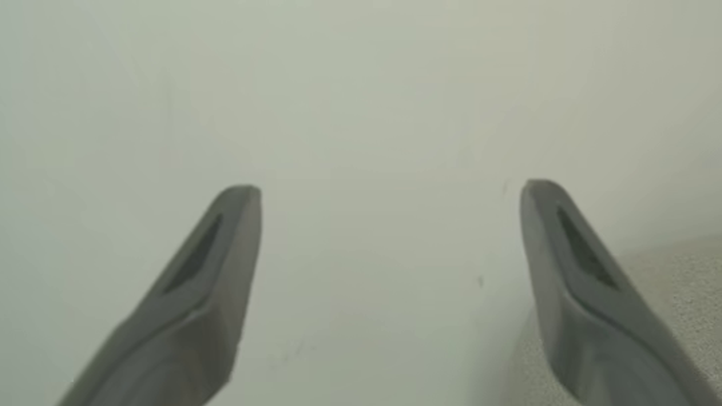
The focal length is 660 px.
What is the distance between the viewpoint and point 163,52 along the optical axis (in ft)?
1.646

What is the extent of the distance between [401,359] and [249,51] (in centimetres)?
31.9

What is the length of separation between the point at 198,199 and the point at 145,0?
164 mm

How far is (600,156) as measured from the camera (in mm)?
543

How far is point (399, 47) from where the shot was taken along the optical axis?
500mm

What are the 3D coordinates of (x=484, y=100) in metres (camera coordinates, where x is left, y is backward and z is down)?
(-0.103, -0.520, -0.082)

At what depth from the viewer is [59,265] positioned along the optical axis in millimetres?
582

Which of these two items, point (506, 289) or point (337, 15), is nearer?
point (337, 15)

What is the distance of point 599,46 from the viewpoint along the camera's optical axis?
0.500 meters

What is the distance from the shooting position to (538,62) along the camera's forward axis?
0.506 m

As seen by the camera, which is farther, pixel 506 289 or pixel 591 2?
pixel 506 289

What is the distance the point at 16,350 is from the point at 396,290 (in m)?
0.341

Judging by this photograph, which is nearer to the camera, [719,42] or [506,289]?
[719,42]

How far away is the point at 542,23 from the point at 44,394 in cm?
55.2

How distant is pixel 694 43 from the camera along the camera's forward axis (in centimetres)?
49.9

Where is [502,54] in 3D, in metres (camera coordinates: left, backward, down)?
(-0.114, -0.503, -0.116)

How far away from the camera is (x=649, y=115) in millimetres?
526

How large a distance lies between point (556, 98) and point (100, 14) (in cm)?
35.6

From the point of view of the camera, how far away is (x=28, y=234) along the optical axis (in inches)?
22.39

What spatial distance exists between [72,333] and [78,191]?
0.140m

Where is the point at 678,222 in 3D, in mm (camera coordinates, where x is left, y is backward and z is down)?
(-287, -571, 19)
